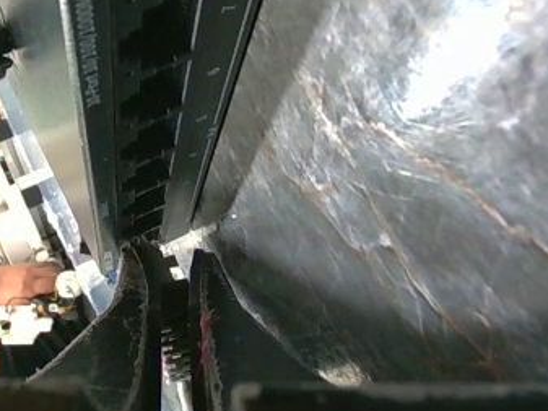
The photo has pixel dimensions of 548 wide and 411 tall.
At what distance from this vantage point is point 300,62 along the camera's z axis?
0.076 m

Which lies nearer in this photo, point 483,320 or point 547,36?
point 547,36

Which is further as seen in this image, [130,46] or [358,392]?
[130,46]

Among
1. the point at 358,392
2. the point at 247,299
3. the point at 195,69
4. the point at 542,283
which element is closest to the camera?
the point at 358,392

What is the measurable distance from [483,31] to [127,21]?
0.127 feet

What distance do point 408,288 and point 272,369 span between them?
0.020 metres

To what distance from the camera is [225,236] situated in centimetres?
13.9

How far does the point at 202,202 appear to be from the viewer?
14.2cm

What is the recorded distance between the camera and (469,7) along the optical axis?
50 millimetres

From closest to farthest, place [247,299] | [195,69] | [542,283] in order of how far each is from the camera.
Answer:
[542,283], [195,69], [247,299]

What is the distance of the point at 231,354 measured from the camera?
0.087 m

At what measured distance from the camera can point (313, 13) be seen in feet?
0.225

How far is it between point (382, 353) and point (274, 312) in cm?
4.2

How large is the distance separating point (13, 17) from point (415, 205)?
0.077 m

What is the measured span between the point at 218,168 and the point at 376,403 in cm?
9.0

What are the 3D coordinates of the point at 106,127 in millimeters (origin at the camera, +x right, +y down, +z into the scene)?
(-24, -11, 88)

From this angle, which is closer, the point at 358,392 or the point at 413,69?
the point at 358,392

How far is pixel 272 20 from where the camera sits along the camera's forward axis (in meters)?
0.077

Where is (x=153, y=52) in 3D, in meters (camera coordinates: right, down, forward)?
(-0.015, -0.019, 0.078)

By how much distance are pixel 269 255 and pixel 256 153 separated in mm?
24

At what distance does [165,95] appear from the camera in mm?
89

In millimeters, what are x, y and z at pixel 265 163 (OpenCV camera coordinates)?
(-1, -7, 99)

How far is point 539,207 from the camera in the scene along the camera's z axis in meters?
0.053
